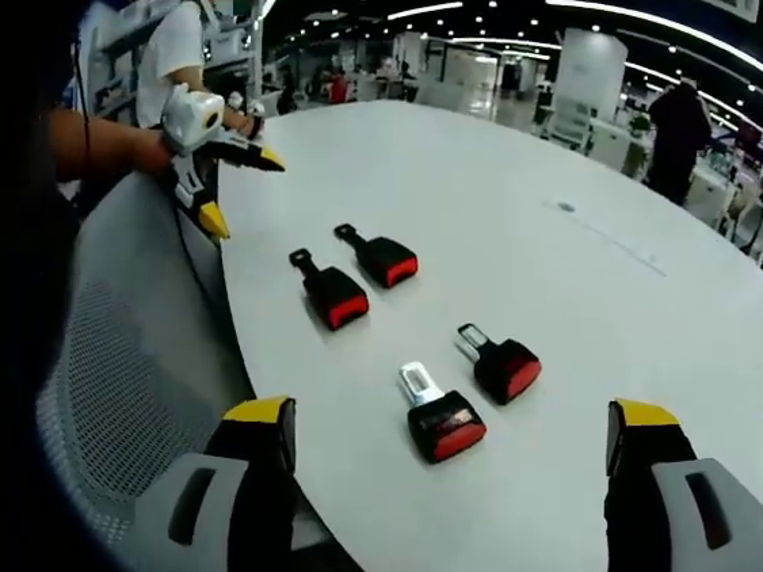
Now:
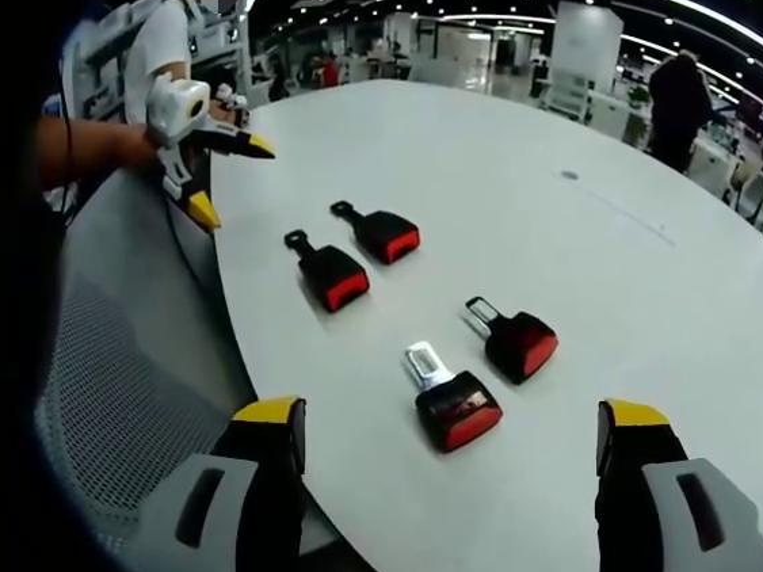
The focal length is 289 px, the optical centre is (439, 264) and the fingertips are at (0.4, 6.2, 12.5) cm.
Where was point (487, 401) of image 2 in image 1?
[472, 419]
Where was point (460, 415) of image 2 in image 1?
[447, 429]
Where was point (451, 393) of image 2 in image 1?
[440, 410]
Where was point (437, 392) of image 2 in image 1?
[427, 408]
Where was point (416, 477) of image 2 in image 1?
[405, 486]
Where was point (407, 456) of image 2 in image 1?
[397, 466]
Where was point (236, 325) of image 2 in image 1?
[239, 336]
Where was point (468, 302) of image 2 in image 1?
[460, 328]
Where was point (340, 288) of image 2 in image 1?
[342, 308]
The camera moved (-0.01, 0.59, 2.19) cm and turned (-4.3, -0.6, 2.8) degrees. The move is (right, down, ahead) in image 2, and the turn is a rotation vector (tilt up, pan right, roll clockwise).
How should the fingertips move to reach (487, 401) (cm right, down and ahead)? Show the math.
Match in image 1: (472, 419)
Lens distortion: too large to triangulate
Estimated depth ≈ 18.9 cm
Right of the camera ≈ 3.4 cm
Down from the camera ≈ 9.9 cm
Offset = (right, down, depth) - fingertips = (3.4, 9.9, 18.9) - (0.4, 6.2, 12.5) = (3.0, 3.7, 6.4) cm
Between the fingers? no
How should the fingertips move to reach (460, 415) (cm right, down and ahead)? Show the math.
Match in image 1: (447, 429)
Lens distortion: too large to triangulate
Estimated depth ≈ 18.0 cm
Right of the camera ≈ 1.4 cm
Down from the camera ≈ 10.4 cm
Offset = (right, down, depth) - fingertips = (1.4, 10.4, 18.0) - (0.4, 6.2, 12.5) = (1.0, 4.2, 5.5) cm
Between the fingers? no
